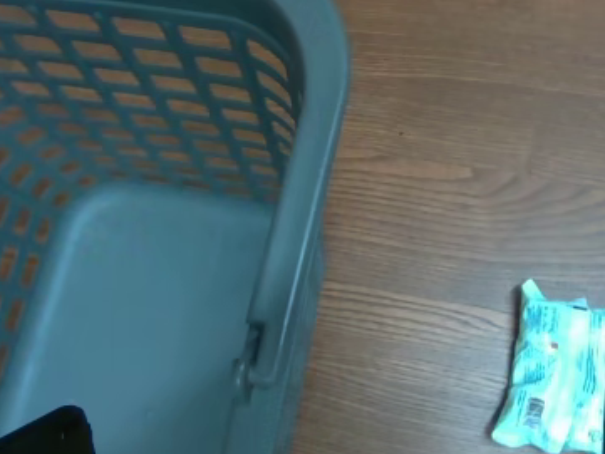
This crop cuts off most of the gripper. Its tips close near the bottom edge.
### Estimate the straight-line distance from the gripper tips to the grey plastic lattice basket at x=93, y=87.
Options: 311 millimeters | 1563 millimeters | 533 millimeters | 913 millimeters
311 millimeters

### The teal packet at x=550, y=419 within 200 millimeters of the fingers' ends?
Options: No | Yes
No

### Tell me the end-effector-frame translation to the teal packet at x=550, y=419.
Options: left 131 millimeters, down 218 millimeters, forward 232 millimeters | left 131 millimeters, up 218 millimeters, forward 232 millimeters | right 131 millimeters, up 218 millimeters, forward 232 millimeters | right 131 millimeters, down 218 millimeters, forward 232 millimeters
right 131 millimeters, down 218 millimeters, forward 232 millimeters

